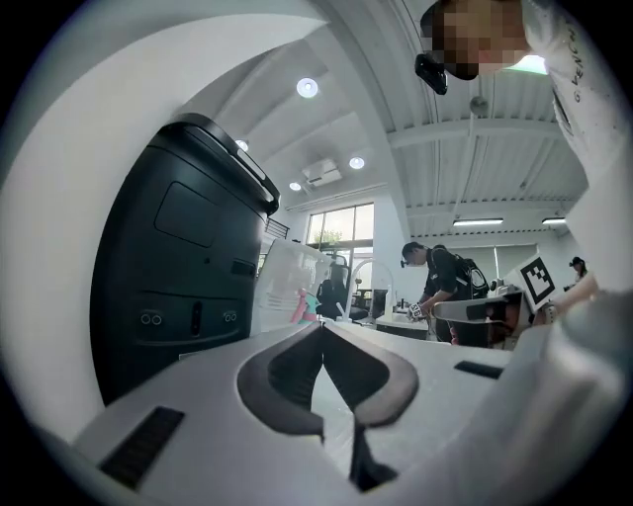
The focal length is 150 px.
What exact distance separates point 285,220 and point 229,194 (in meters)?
6.86

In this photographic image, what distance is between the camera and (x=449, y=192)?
2147mm

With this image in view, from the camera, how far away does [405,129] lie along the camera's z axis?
1.34m

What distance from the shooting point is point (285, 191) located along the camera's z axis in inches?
259.73

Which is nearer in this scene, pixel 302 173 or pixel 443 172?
pixel 443 172

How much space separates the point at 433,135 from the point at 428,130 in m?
0.09

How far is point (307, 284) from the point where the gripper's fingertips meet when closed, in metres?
0.81

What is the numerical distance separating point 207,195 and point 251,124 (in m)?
5.57

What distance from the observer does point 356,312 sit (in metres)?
1.42

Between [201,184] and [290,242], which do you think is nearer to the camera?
[201,184]

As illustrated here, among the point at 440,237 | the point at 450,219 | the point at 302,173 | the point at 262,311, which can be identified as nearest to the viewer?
the point at 262,311

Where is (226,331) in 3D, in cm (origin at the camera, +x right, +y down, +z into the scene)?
(-28.5, 24.9, 38.5)

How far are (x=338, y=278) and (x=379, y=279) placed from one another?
2848 millimetres

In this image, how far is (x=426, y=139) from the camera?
1.23 metres

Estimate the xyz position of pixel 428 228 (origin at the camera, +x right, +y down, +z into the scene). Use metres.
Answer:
(3.028, -0.611, 3.543)

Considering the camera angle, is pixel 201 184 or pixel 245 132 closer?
pixel 201 184

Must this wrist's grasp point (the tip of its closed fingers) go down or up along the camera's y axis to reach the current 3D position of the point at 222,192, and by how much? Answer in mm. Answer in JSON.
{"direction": "up", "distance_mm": 221}

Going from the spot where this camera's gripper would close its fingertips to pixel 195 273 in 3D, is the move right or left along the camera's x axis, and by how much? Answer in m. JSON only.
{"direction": "left", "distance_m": 0.310}

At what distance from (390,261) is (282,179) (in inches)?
210.03

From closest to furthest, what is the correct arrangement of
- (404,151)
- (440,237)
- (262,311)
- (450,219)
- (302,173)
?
1. (262,311)
2. (404,151)
3. (450,219)
4. (440,237)
5. (302,173)

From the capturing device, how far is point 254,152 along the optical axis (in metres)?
4.84

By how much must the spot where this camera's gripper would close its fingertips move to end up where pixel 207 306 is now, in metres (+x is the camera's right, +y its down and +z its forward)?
(-0.305, 0.096, 0.221)

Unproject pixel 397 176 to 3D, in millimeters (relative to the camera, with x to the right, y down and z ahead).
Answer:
(1138, -1084, 1889)

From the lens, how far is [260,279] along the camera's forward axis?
0.70 meters

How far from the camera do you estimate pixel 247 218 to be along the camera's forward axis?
47.2 centimetres

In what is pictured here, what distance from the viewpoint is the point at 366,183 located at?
4.78 metres

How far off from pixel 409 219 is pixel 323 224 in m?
3.73
